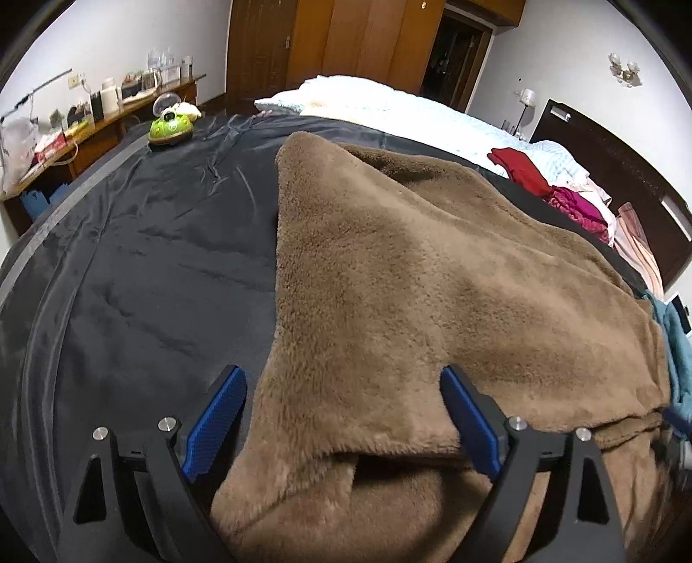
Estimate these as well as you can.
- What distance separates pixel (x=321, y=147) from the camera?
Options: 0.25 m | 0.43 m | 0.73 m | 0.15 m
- 0.15 m
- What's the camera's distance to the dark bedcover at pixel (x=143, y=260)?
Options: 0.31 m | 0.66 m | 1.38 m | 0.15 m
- 0.15 m
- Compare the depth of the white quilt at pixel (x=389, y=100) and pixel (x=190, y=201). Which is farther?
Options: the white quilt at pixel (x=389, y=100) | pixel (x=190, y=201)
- the white quilt at pixel (x=389, y=100)
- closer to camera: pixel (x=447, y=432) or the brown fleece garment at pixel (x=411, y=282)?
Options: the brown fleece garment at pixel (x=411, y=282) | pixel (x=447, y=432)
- pixel (x=447, y=432)
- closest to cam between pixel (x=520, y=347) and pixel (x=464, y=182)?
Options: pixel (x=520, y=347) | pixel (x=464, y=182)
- pixel (x=520, y=347)
